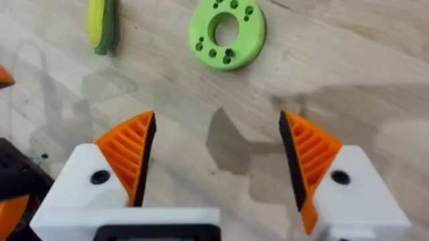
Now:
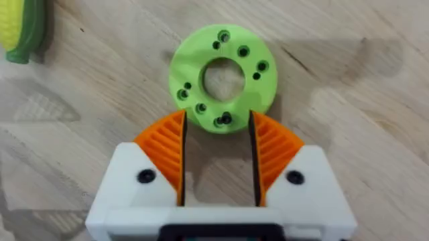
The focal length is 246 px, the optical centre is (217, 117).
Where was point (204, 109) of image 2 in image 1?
[215, 53]
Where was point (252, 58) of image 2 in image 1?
[241, 7]
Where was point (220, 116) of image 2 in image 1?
[226, 54]
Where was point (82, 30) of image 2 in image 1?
[135, 27]
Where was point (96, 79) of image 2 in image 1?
[146, 57]
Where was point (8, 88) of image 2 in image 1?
[96, 78]
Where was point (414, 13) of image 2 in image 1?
out of view
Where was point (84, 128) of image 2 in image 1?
[142, 92]
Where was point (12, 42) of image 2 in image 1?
[97, 40]
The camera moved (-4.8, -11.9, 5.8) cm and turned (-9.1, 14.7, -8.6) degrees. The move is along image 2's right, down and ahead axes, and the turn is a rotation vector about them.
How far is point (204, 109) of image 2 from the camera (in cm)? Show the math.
In image 1: (215, 53)
Lens distortion: small
Corrected for the turn = (215, 53) rotated by (9.1, -14.7, 8.6) degrees = (162, 2)
Shift in y = 2 - 109 = -107 px
Pixels from centre = 2 - 117 = -115 px
Depth = (focal length * move down - pixels from centre * move ahead) / shift = (246 * (-11.9) - (-115) * 5.8) / (-107) = (-2927.4 - (-667)) / (-107) = -2260.4 / (-107) = 21.1 cm
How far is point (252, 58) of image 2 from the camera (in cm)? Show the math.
In image 1: (241, 7)
Lens distortion: small
Corrected for the turn = (241, 7) rotated by (9.1, -14.7, 8.6) degrees = (198, -43)
Shift in y = -43 - 58 = -101 px
Pixels from centre = -43 - 117 = -160 px
Depth = (focal length * move down - pixels from centre * move ahead) / shift = (246 * (-11.9) - (-160) * 5.8) / (-101) = (-2927.4 - (-928)) / (-101) = -1999.4 / (-101) = 19.8 cm
